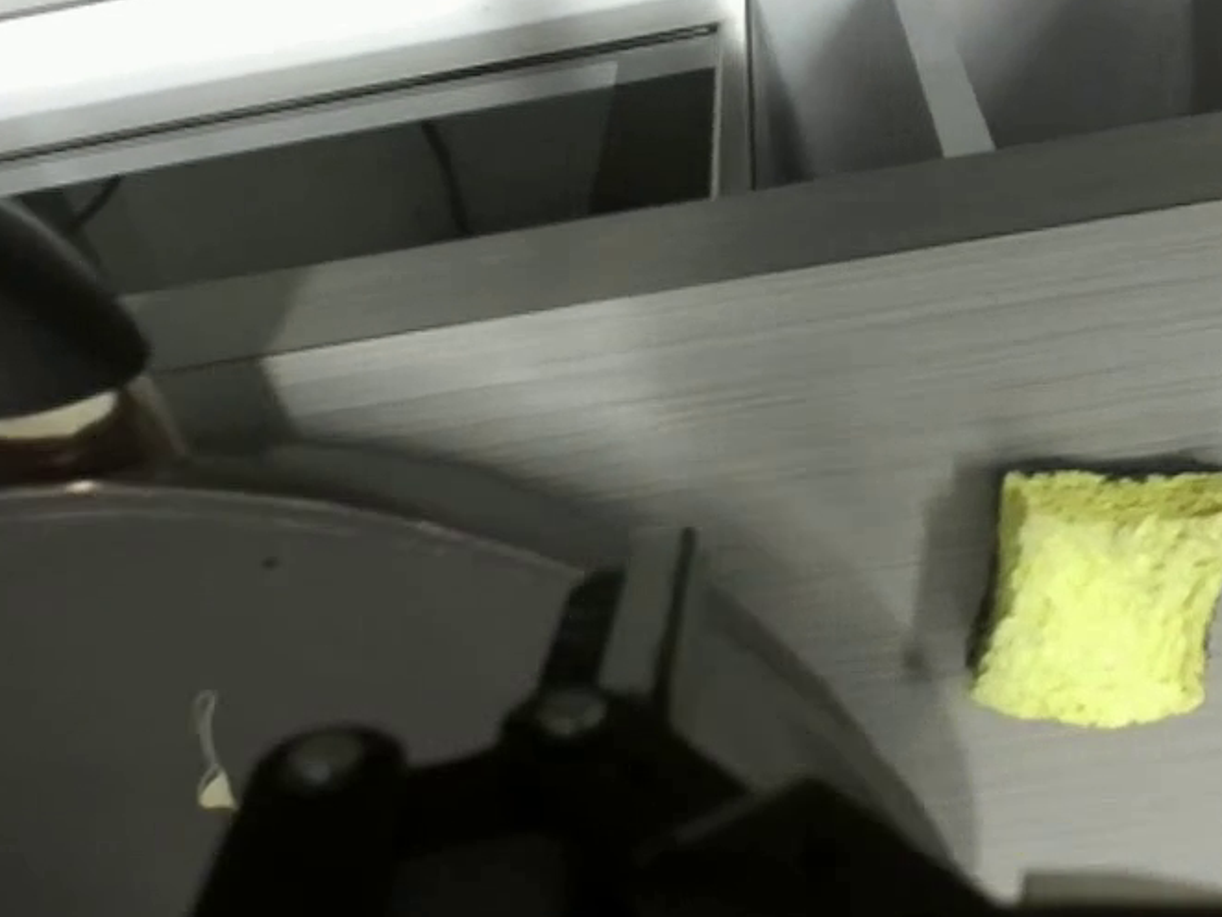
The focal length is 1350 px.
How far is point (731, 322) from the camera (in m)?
0.270
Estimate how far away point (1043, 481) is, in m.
0.285
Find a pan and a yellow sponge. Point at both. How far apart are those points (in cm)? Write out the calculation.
Pan: pixel (47, 681), depth ~ 32.0 cm
Yellow sponge: pixel (1112, 599), depth ~ 29.3 cm
Offset across the image ~ 24.6 cm
Depth offset = 32.0 - 29.3 = 2.7 cm
Distance = sqrt(offset across the image**2 + depth offset**2) = sqrt(24.6**2 + 2.7**2) = 24.7 cm
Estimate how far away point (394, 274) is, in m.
0.290
